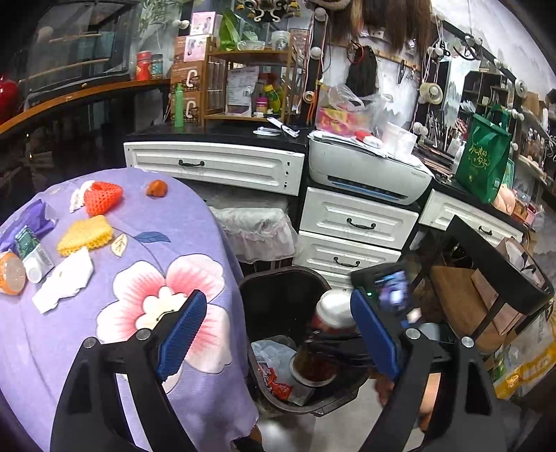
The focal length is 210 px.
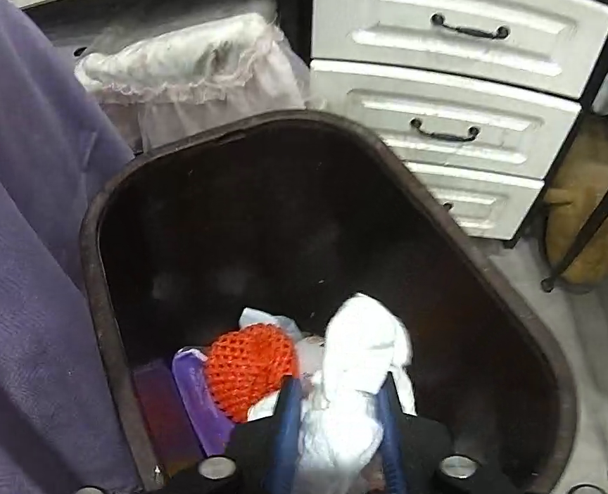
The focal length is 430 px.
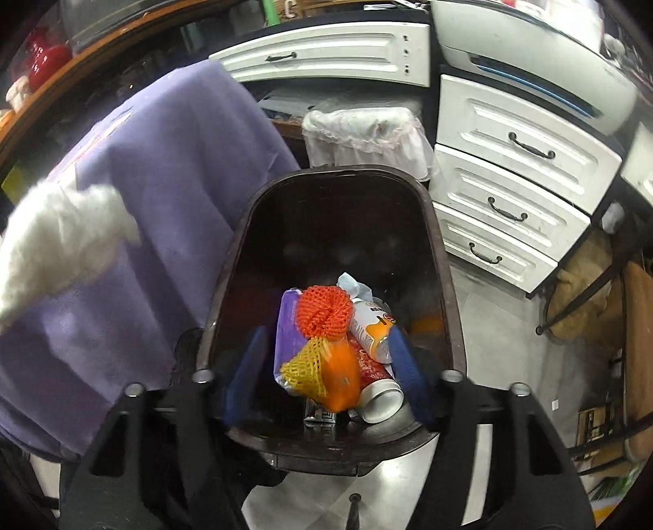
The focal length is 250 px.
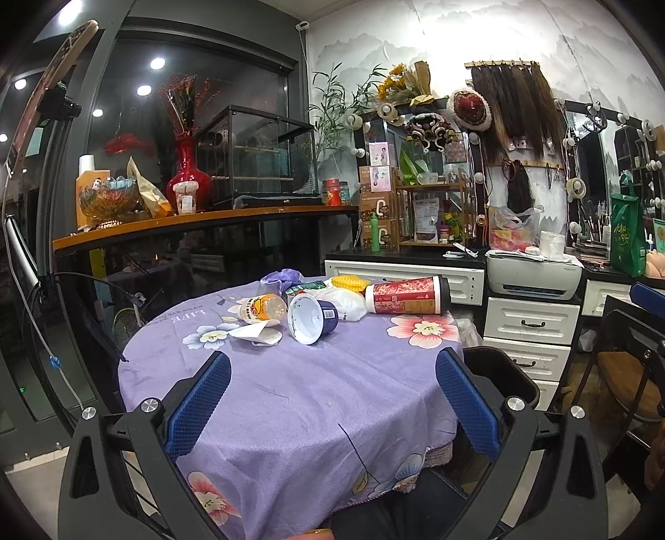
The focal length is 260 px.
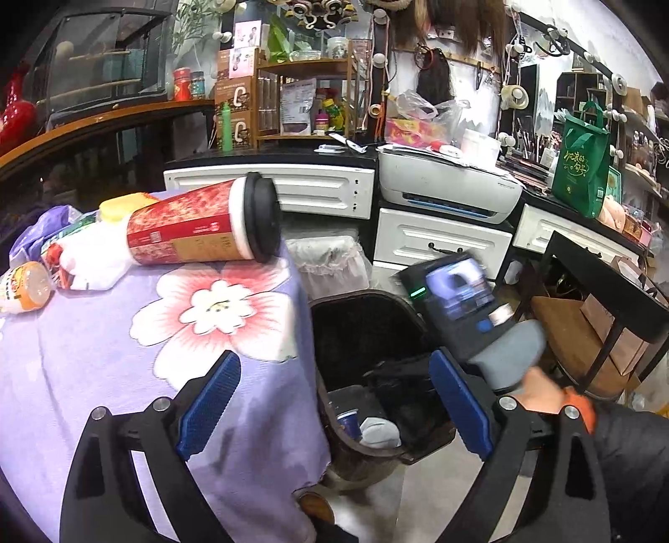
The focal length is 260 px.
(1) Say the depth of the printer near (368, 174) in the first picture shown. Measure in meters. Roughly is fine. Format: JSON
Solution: {"value_m": 0.58}
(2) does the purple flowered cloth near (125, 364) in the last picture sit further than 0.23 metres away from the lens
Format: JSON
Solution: {"value": false}
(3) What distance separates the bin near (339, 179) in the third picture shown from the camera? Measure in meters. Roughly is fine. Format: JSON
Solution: {"value_m": 0.30}
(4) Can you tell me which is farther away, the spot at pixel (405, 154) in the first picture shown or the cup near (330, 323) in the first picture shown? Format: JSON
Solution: {"value": "spot at pixel (405, 154) in the first picture shown"}
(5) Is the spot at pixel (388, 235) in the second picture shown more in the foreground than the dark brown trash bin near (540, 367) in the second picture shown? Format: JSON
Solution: {"value": false}
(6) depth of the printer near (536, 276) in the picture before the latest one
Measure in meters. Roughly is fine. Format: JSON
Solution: {"value_m": 0.71}
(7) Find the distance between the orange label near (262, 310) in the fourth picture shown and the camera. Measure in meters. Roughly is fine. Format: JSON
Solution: {"value_m": 0.48}
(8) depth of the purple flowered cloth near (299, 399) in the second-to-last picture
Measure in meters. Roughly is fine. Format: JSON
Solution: {"value_m": 0.30}
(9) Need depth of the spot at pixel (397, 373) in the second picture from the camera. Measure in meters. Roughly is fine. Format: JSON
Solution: {"value_m": 0.11}
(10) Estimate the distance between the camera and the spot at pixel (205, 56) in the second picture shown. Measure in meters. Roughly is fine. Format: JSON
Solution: {"value_m": 0.55}
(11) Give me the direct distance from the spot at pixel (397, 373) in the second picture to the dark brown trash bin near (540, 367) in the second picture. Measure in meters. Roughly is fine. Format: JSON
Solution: {"value_m": 0.13}
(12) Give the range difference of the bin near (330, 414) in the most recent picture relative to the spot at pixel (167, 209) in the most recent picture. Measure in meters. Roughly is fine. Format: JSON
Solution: {"value_m": 0.08}
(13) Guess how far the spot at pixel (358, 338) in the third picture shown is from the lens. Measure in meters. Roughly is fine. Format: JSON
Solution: {"value_m": 0.34}
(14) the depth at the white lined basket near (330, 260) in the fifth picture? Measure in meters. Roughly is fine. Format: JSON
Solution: {"value_m": 0.78}
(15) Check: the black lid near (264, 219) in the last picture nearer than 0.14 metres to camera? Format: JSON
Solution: {"value": false}
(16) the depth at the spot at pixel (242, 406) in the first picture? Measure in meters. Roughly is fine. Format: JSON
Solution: {"value_m": 0.16}
